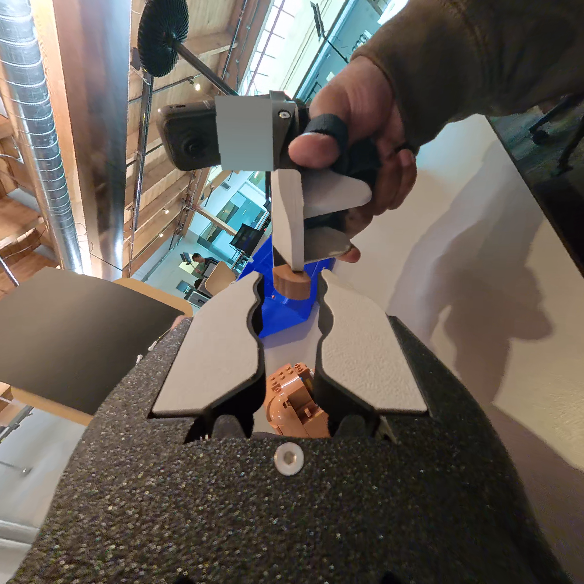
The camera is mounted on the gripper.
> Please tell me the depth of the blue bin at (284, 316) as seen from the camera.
391 mm
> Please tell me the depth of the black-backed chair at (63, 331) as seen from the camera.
575 mm
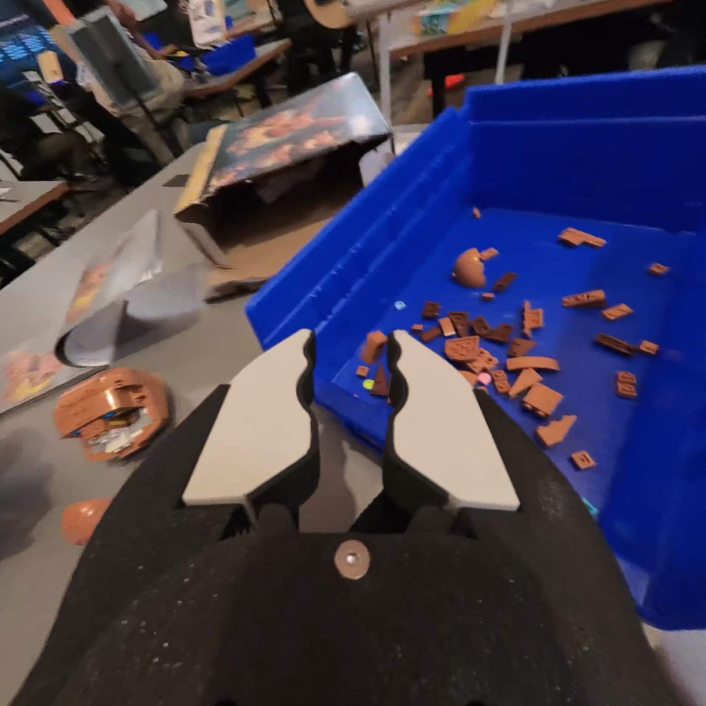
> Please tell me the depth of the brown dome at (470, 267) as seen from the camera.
250 mm
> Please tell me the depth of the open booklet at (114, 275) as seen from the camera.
299 mm
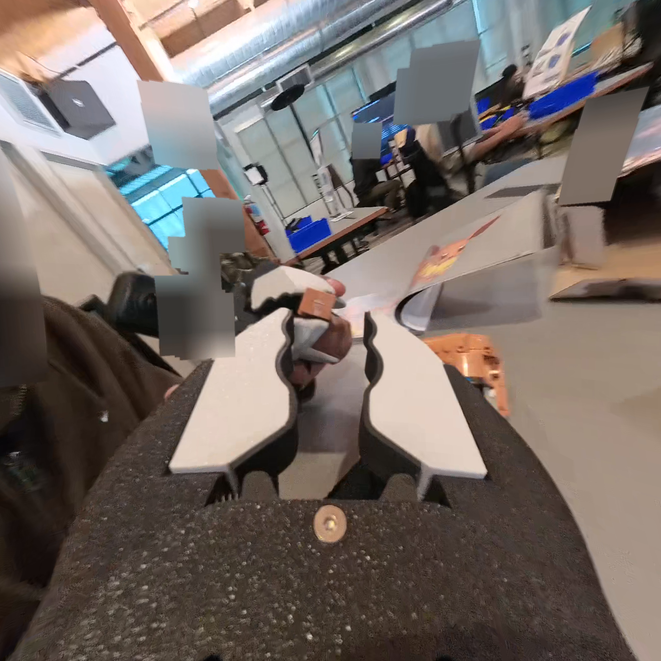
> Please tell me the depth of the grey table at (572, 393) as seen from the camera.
194 mm
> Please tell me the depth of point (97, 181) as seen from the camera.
3261 mm
